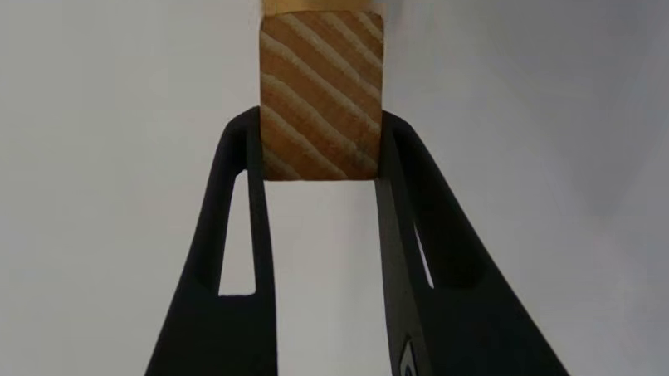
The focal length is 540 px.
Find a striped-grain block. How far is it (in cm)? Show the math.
Position in the image: (320, 46)
Endpoints: (321, 12), (321, 179)
Span in the image = 179 - 12 = 167 px
Physical span ≈ 3.4 cm
Distance = focal length × physical span / span in the image = 540 × 3.4 / 167 = 11.0 cm
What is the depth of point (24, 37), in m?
0.234
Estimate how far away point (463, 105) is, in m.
0.199
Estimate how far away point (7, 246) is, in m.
0.359
